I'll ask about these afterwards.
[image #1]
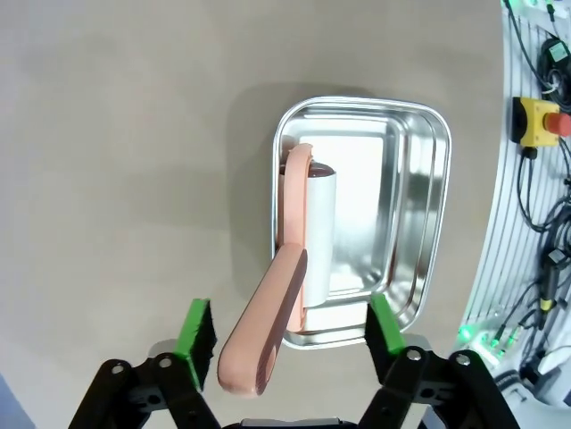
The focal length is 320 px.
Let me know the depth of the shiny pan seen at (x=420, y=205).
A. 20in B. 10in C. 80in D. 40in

B

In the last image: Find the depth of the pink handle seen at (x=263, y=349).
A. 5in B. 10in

A

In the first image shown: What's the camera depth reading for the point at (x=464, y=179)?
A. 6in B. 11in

B

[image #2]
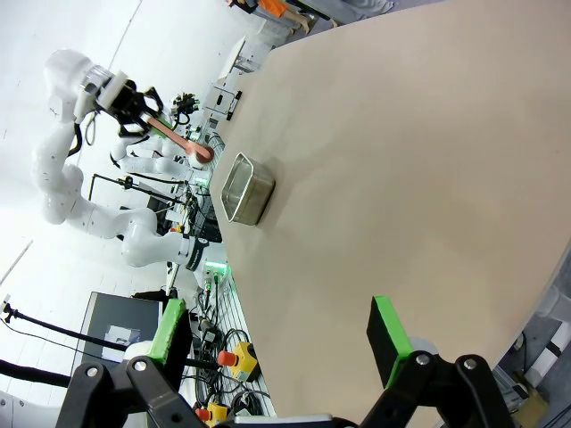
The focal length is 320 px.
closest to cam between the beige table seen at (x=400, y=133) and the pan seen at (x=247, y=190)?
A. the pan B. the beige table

B

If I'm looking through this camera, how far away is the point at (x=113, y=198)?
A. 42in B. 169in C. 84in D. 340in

B

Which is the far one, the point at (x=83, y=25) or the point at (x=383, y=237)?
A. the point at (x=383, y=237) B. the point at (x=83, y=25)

B

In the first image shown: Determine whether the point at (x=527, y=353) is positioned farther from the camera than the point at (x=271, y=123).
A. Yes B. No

A

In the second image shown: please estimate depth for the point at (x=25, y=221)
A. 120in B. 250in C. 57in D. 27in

A

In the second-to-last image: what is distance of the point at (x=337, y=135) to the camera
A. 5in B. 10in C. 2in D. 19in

B

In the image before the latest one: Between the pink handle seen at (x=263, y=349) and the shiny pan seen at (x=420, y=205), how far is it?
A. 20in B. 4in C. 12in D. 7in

D

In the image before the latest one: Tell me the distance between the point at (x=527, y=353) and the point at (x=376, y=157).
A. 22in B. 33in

B

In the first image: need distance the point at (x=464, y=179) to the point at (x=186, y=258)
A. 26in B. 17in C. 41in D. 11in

D

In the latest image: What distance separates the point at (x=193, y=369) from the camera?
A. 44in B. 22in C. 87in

A

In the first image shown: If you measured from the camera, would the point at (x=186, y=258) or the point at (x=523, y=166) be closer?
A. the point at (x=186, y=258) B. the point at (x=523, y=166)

A

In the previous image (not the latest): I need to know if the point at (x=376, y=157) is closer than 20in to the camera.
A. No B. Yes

B

